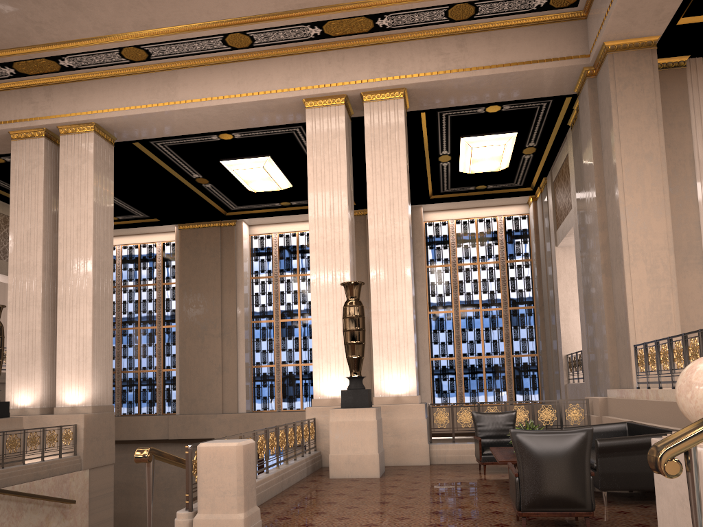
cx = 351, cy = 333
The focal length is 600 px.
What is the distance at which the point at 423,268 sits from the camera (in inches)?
666

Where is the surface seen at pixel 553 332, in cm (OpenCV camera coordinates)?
(504, -1, 1507)

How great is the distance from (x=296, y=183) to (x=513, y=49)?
269 inches

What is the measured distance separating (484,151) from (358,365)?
6849 mm

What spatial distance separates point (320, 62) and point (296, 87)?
61 cm

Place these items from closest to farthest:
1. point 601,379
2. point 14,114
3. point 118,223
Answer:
point 601,379 → point 14,114 → point 118,223

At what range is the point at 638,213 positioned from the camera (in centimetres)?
892

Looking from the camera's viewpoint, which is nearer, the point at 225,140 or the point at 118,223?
the point at 225,140

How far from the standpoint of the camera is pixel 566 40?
9878 mm

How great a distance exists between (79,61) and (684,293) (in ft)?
36.0

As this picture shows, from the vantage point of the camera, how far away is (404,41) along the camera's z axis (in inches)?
406

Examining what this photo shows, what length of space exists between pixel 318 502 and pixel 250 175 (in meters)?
9.58

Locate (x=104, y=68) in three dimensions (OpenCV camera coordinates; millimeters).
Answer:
(-4525, -4840, 11058)

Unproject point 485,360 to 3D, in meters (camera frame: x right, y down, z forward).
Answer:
(3.77, 0.78, 16.98)

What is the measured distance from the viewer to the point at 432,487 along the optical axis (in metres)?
7.33

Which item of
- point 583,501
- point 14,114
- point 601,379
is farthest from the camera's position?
point 14,114

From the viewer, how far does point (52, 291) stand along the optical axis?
1149 centimetres

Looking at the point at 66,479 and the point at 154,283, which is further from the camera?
the point at 154,283

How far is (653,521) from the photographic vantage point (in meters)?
5.15

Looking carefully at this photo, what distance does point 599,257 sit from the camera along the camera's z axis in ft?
31.8

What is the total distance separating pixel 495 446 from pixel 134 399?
43.3ft

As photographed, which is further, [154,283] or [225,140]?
[154,283]

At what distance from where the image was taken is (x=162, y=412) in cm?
1836
